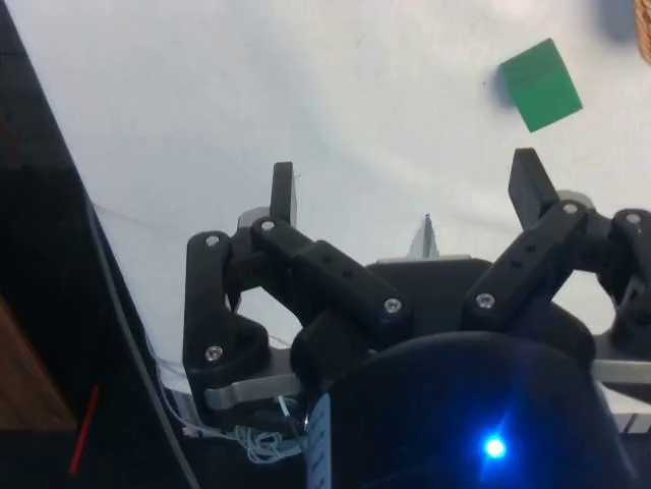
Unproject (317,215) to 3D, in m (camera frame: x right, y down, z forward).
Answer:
(-0.011, -0.046, 0.706)

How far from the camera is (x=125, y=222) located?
2.367 feet

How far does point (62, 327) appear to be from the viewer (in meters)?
1.273

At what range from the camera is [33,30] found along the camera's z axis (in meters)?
0.556

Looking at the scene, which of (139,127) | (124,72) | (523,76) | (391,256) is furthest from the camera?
(391,256)

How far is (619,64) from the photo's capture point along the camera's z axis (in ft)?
1.866

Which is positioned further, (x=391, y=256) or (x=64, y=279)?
(x=64, y=279)

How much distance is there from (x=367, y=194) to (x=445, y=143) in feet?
0.332

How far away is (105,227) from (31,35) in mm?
235

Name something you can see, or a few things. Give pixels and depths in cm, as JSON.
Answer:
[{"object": "green cube", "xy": [541, 86], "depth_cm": 53.2}]

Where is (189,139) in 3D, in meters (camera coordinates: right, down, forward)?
(-0.141, -0.119, 0.636)

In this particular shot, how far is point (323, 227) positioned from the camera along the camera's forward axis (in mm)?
719

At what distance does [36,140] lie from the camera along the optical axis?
1.582 meters

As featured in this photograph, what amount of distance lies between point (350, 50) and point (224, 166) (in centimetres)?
18.7

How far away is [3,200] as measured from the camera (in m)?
1.537

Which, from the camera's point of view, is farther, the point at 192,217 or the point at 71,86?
the point at 192,217

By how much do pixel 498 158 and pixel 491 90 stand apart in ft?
0.267

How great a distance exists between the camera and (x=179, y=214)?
711 mm
